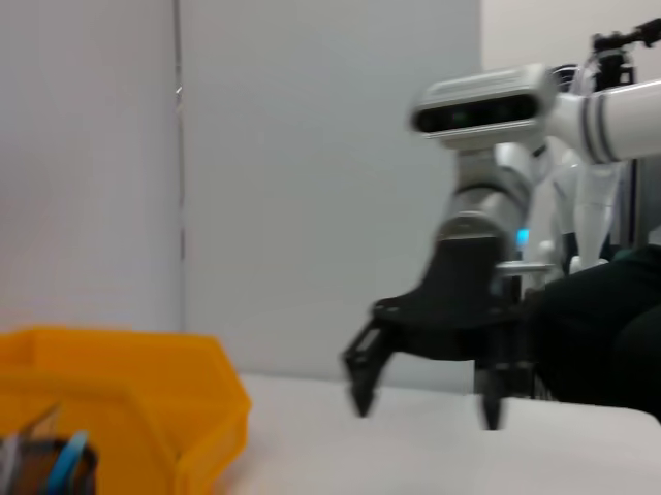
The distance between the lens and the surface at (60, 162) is 24 inches.
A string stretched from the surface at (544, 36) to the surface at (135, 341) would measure 92 inches.
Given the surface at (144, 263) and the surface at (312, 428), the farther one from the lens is the surface at (144, 263).
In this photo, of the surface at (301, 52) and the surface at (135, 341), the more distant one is the surface at (301, 52).
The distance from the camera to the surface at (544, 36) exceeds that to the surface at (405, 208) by 65 inches.
